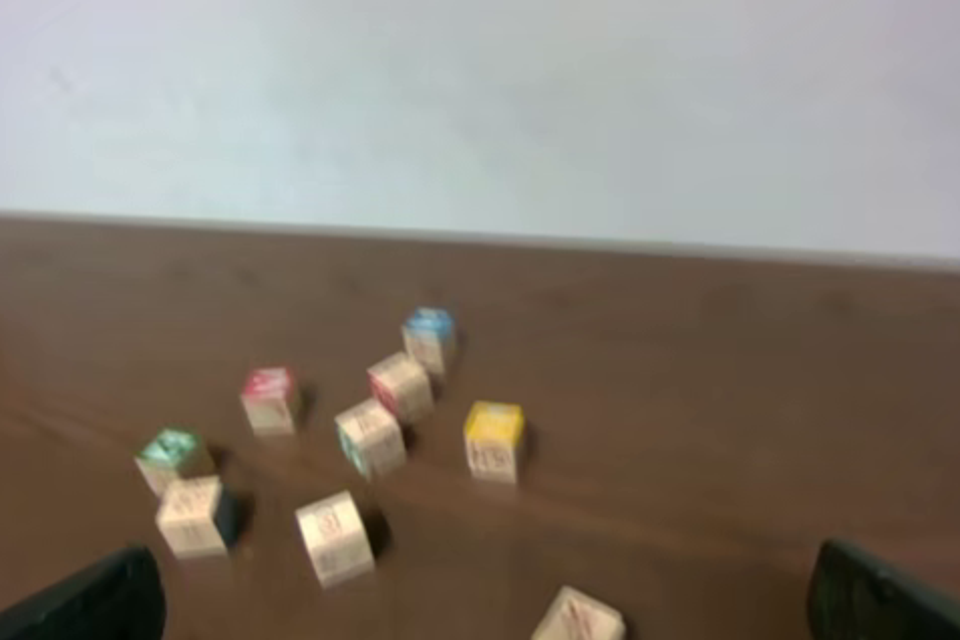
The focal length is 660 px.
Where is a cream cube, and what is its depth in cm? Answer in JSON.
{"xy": [369, 431], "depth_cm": 39.5}
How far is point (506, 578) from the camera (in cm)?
34.1
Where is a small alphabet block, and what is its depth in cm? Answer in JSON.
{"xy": [580, 636], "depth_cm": 27.9}
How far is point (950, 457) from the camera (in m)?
0.377
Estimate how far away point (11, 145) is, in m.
0.775
